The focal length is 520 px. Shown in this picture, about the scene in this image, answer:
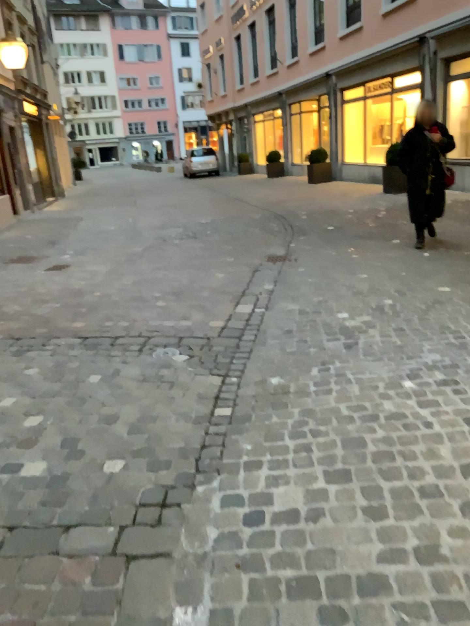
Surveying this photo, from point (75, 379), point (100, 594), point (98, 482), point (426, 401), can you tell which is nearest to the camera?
point (100, 594)

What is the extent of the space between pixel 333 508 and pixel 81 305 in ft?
11.2

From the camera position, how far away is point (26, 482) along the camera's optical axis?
2158mm

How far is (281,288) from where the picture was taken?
4805mm

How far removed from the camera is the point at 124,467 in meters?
2.22

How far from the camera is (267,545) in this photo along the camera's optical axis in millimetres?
1713

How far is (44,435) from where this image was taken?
2.51 m

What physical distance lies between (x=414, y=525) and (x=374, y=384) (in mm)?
1073

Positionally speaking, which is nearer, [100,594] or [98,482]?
[100,594]

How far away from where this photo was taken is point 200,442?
238cm

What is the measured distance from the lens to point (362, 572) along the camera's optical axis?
1560 mm

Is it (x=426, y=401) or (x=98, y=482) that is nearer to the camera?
(x=98, y=482)

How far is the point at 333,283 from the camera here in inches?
190

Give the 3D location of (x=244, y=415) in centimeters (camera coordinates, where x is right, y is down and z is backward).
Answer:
(5, 55, -260)

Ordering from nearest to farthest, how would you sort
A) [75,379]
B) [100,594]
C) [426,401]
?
[100,594] → [426,401] → [75,379]

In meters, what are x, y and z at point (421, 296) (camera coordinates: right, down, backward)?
(1.51, -0.08, -4.20)

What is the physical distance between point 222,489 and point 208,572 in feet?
1.35

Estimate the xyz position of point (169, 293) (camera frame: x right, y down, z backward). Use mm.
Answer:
(-614, -120, -4891)

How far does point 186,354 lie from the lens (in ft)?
11.3

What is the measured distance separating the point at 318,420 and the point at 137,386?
3.67 ft

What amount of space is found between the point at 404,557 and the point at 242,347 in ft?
6.63

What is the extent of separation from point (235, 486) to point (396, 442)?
0.71 meters

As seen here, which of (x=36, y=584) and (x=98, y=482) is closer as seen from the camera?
(x=36, y=584)
